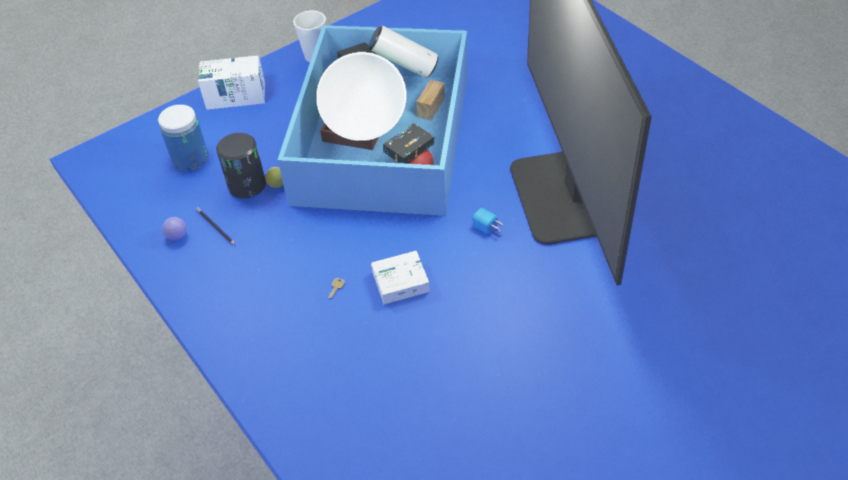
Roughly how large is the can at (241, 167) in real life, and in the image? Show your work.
Real size ≈ 12.6 cm
Edges: (232, 133), (250, 197)
Size in pixels = √((250 - 232)² + (197 - 133)²) = 66 px
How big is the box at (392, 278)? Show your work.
Real size ≈ 8.2 cm
Edges: (376, 283), (423, 271)
Size in pixels = √((423 - 376)² + (283 - 271)²) = 49 px
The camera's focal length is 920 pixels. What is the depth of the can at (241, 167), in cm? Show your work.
Depth = focal length · real size / size in pixels = 920 · 12.6 / 66 = 175.6 cm
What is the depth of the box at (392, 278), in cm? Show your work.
Depth = focal length · real size / size in pixels = 920 · 8.2 / 49 = 154.0 cm
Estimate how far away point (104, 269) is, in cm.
285.7
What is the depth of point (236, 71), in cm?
188.1
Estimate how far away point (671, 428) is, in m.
1.385
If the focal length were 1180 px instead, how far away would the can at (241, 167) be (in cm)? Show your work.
Depth = focal length · real size / size in pixels = 1180 · 12.6 / 66 = 225.3 cm
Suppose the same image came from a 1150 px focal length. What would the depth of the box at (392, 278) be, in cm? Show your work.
Depth = focal length · real size / size in pixels = 1150 · 8.2 / 49 = 192.4 cm
